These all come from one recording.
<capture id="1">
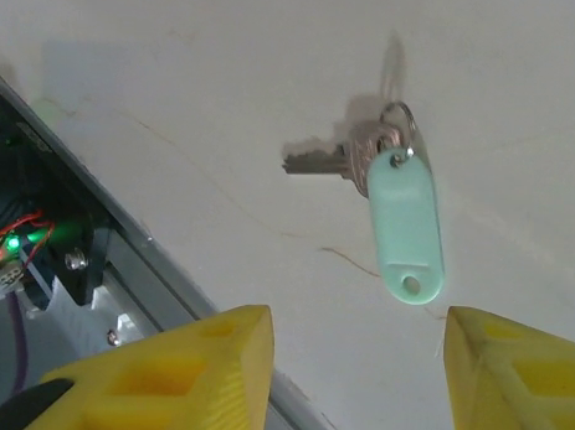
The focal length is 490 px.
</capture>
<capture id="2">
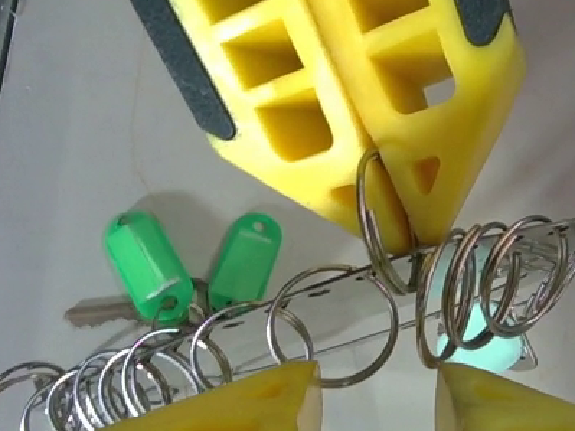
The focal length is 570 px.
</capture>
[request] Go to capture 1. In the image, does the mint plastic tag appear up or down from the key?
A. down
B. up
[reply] A.
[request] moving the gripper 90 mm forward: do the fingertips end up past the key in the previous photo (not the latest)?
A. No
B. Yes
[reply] B.
